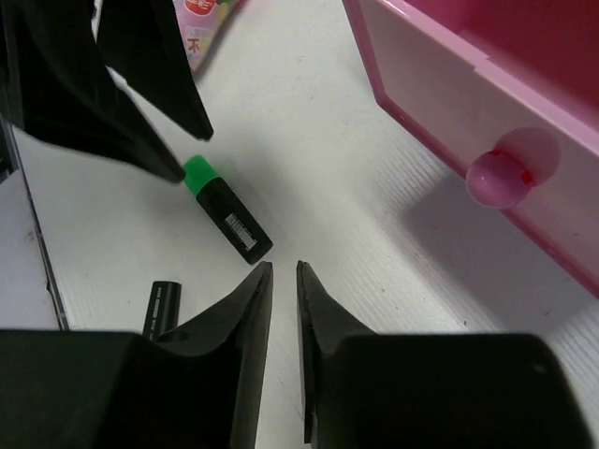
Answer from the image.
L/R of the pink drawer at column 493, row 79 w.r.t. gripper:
right
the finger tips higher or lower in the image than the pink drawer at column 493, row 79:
lower
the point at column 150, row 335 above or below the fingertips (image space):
below
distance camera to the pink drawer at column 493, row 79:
9 centimeters
